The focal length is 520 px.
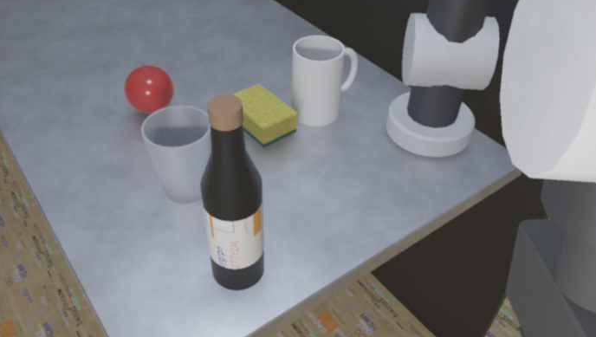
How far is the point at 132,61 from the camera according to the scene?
0.918 m

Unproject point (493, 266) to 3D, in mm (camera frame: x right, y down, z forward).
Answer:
(410, 206, 1114)

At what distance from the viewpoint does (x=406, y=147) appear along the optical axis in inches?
29.72

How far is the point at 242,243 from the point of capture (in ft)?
1.723

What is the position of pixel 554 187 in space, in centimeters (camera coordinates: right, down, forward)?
(11.7, 0.9, 24.3)

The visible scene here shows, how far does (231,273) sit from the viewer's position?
1.827ft

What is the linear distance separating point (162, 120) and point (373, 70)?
41.7cm

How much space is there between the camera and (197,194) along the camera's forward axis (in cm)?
66.6

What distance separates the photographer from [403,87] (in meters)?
0.880

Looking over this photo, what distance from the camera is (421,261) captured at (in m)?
1.316

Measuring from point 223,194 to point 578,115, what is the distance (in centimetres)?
34.3

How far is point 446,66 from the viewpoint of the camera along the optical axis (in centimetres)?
66.6

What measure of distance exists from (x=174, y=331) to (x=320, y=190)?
0.263 metres

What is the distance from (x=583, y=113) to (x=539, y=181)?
2.699ft

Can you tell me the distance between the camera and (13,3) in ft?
3.515

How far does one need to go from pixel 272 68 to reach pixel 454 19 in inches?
14.17

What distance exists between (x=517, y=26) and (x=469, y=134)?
0.519 meters

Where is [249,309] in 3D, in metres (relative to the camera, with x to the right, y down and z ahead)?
(-0.052, 0.152, 0.561)
